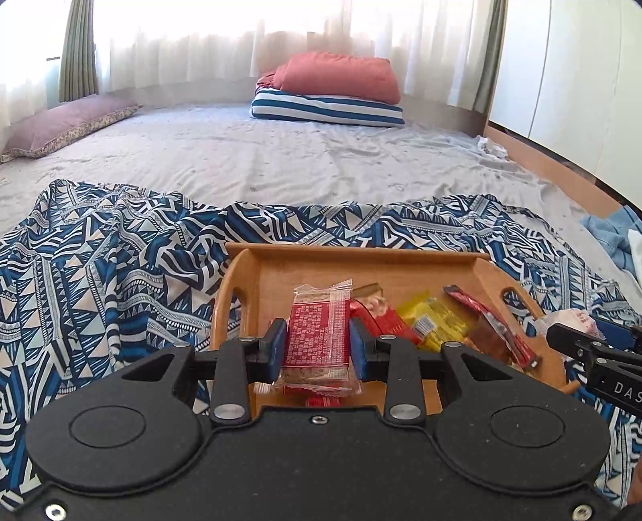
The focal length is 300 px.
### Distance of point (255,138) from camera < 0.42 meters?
nope

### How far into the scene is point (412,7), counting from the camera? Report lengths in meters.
1.109 meters or so.

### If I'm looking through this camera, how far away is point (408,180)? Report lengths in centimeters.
Its depth is about 66.9 centimeters.

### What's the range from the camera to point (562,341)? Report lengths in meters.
0.153 meters.

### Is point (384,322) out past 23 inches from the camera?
nope

